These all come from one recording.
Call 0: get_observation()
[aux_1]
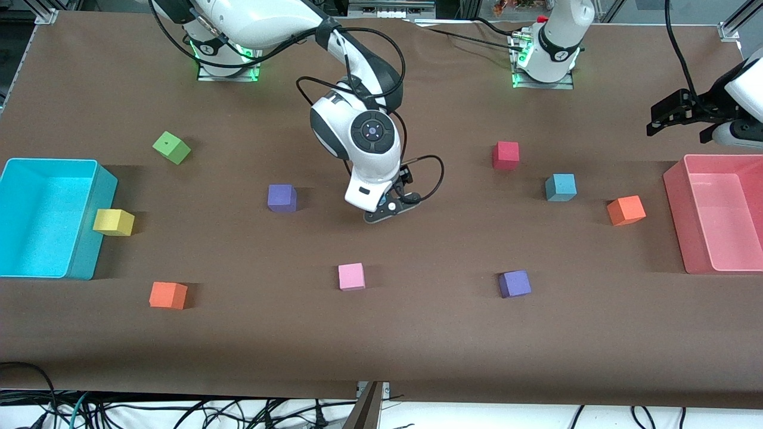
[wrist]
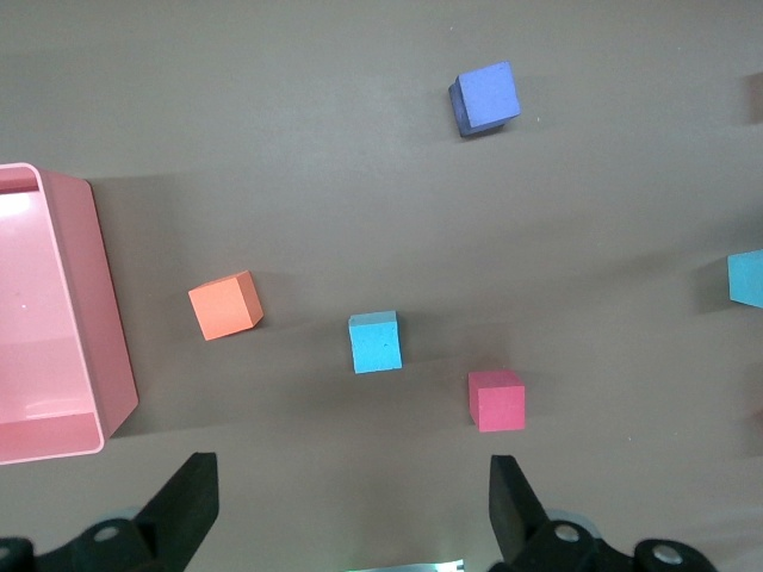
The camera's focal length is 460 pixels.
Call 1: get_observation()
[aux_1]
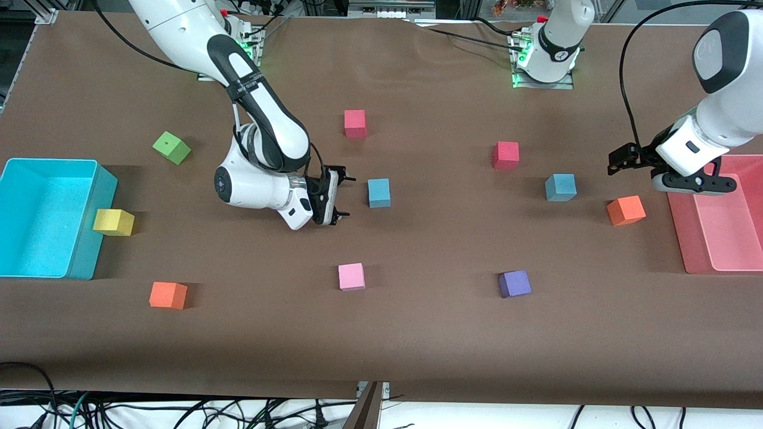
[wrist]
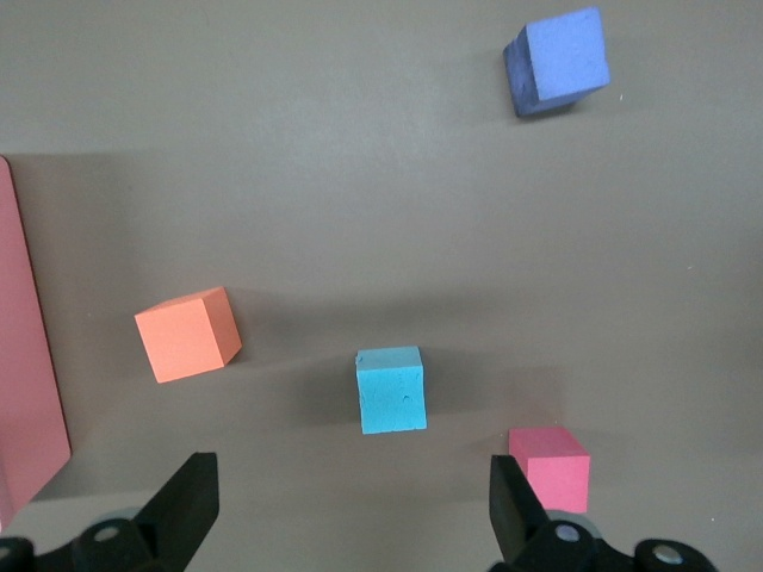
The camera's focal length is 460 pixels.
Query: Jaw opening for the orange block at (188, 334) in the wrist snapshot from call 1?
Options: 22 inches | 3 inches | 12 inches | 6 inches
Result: 3 inches
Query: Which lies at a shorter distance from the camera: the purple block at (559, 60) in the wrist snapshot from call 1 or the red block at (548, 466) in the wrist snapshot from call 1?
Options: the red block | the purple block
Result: the purple block
